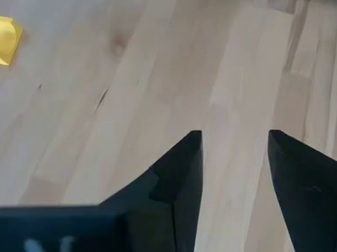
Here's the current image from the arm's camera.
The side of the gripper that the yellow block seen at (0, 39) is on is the left.
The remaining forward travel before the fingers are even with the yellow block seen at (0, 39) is 31 cm.
